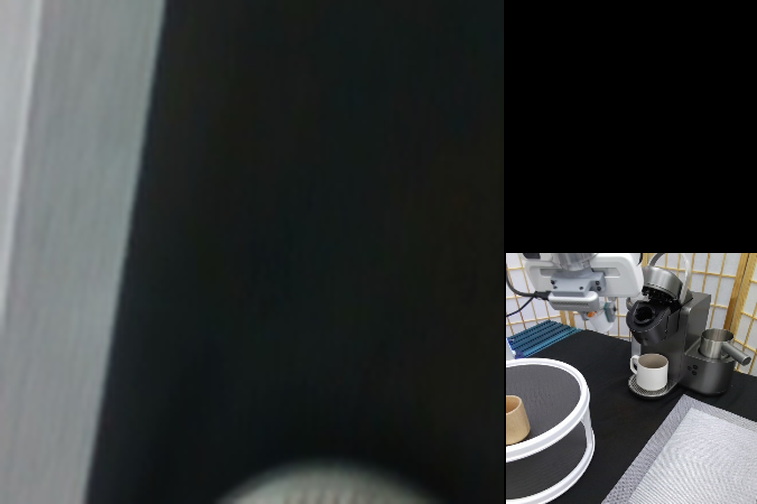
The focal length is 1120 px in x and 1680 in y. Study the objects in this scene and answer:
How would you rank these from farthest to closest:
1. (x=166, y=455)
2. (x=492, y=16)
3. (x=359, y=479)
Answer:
(x=166, y=455), (x=359, y=479), (x=492, y=16)

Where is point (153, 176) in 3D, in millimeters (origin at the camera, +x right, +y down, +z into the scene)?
(-36, -18, 413)

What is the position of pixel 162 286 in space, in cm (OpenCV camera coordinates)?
(-3.3, 0.8, 42.3)

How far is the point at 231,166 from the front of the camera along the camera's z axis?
1.335ft

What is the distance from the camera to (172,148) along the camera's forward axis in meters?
0.409

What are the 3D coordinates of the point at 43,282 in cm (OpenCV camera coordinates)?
(-7.7, 0.7, 43.2)

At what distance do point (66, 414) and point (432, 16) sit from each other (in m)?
0.175

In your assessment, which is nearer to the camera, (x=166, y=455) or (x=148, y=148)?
(x=148, y=148)

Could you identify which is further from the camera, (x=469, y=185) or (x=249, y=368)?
(x=249, y=368)

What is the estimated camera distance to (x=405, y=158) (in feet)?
1.294

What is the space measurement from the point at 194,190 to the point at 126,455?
79 mm

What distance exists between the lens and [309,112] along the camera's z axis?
397 millimetres

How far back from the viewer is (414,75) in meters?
0.387

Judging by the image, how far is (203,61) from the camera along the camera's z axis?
1.308 feet

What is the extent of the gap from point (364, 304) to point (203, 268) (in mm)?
60

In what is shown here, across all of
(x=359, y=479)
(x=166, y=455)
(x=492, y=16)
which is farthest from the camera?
(x=166, y=455)

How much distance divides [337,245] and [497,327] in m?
0.062

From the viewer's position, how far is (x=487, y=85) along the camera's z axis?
1.256ft

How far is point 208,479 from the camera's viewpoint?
44.0cm

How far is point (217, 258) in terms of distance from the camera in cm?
41.7

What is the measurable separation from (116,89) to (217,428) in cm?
9.4

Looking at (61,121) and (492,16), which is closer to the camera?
(492,16)
